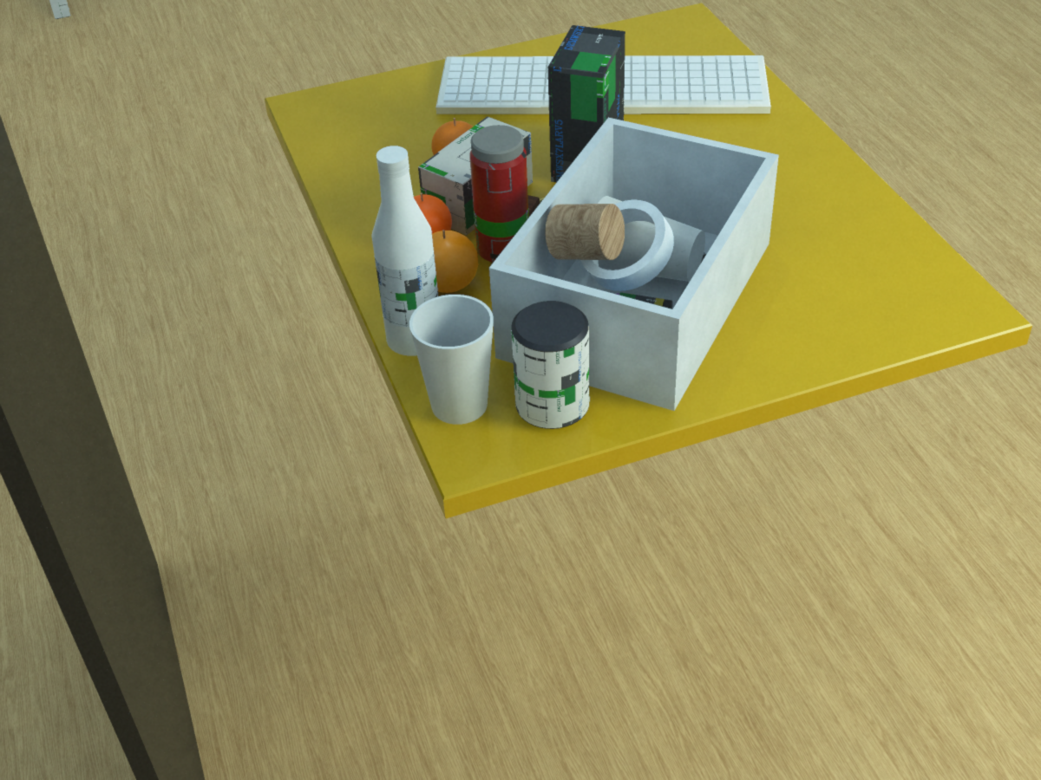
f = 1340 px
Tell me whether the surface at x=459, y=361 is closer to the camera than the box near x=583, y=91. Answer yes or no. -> yes
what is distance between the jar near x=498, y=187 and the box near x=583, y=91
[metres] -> approx 0.18 m
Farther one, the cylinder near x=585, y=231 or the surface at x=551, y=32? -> Farther: the surface at x=551, y=32
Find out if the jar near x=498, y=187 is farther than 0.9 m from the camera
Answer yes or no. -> yes
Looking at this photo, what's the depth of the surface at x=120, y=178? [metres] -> Close to 3.20 m.
